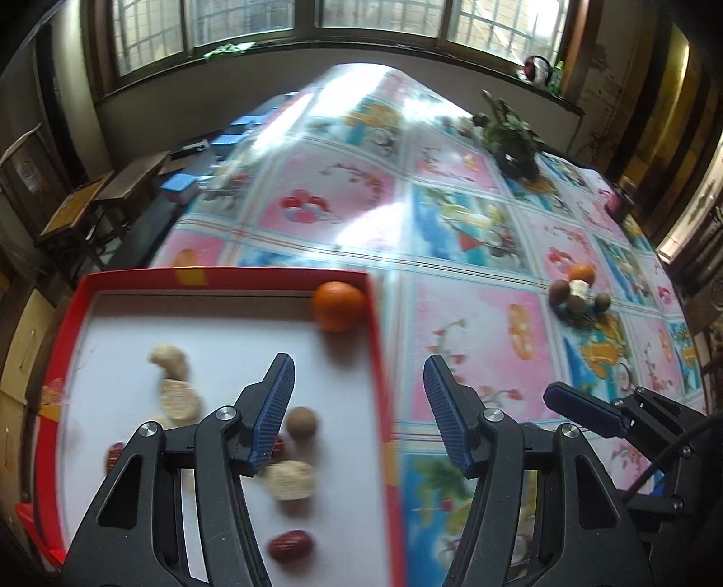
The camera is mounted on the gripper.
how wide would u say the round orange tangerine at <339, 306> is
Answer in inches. roughly 1.4 in
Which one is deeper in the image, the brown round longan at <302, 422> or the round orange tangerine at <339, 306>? the round orange tangerine
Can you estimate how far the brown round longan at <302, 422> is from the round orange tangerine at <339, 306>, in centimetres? About 7.5 cm apart.
